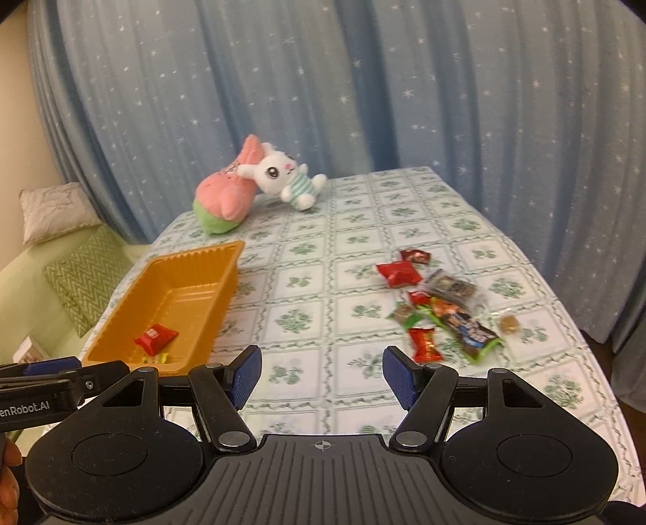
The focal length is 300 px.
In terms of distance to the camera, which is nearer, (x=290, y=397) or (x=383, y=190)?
(x=290, y=397)

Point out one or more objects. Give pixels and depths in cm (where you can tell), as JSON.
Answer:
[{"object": "orange plastic tray", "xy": [226, 259]}, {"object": "white bunny plush", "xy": [282, 177], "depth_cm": 63.5}, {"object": "red snack packet", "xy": [156, 336], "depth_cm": 39.8}]

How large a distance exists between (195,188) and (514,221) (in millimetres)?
1155

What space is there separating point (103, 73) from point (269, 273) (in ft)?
4.12

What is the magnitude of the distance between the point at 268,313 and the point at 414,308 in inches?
8.10

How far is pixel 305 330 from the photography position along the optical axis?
0.39 metres

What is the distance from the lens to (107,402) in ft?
0.20

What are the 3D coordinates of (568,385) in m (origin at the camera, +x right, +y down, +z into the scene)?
(0.263, 0.113, 0.227)

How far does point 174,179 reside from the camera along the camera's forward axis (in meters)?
1.08

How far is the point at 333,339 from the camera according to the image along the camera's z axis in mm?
369

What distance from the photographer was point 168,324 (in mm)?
458

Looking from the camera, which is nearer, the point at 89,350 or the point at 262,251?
the point at 89,350

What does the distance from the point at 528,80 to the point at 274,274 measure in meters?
0.83

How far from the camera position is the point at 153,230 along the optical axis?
1338 mm

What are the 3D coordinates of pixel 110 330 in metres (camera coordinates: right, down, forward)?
(-0.332, 0.079, 0.385)

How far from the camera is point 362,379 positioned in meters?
0.31

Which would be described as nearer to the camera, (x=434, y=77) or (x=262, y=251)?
(x=262, y=251)

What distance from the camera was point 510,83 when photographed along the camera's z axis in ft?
1.89
